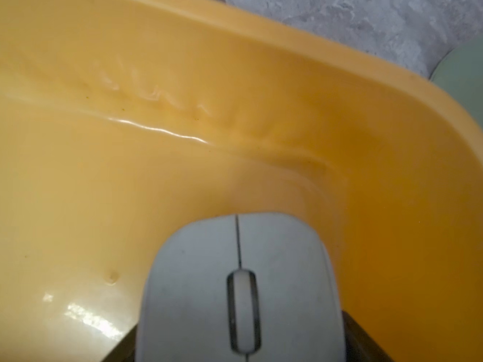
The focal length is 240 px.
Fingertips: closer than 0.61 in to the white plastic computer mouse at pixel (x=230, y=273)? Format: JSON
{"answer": false}
